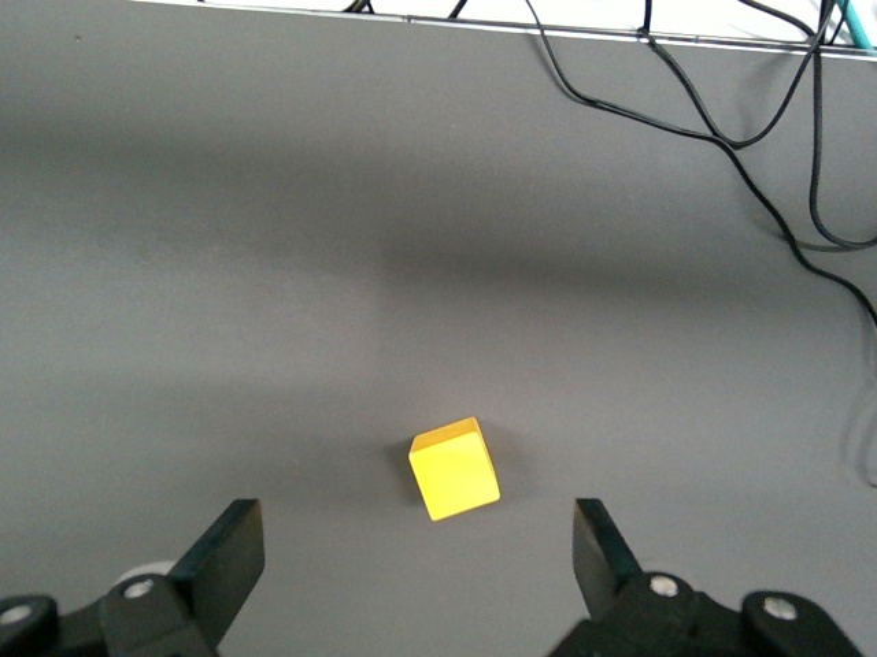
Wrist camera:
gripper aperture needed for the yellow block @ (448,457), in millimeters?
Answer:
Approximately 51 millimeters.
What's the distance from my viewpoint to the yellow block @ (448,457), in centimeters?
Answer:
Approximately 35.8 centimeters.
